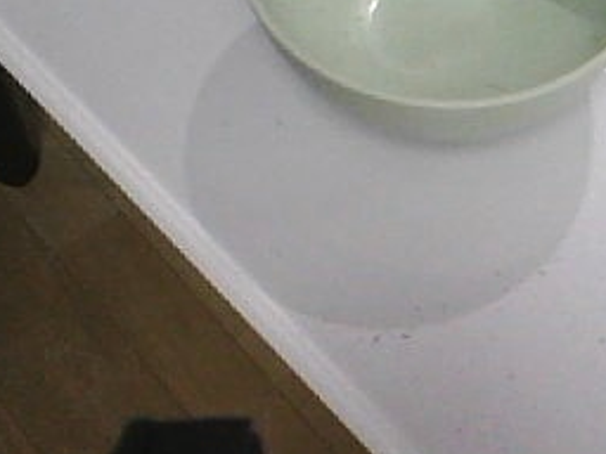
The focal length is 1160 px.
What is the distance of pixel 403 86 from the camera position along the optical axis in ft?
1.31

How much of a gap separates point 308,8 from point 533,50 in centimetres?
7.9

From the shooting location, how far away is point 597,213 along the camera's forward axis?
37.5 centimetres

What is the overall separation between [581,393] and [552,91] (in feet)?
0.31

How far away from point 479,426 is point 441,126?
0.09m

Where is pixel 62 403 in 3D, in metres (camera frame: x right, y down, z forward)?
(-0.228, 0.168, 1.154)

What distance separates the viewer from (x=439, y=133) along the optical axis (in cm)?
35.2

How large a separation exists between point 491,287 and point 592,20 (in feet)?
0.32

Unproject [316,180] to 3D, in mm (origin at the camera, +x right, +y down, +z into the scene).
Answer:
(4, -15, 389)

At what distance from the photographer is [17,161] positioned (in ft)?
3.99

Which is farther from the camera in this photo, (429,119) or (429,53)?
(429,53)

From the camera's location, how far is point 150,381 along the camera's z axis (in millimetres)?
1155

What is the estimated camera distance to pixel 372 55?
407mm

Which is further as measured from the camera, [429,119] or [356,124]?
[356,124]

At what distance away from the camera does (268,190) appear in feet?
1.27

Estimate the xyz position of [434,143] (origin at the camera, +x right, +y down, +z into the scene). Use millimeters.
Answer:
(44, -28, 390)

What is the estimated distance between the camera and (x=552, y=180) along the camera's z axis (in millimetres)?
381

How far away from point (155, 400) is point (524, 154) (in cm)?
81.3

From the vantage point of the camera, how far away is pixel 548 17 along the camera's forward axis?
1.321ft

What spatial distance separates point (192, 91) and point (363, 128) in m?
0.06
